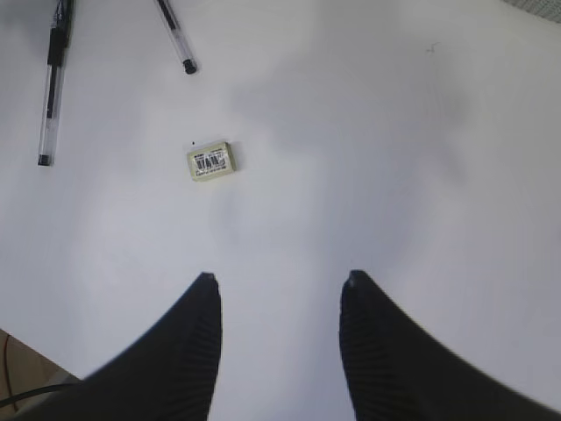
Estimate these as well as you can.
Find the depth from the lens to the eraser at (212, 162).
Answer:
about 0.321 m
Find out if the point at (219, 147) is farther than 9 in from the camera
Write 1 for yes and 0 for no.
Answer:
1
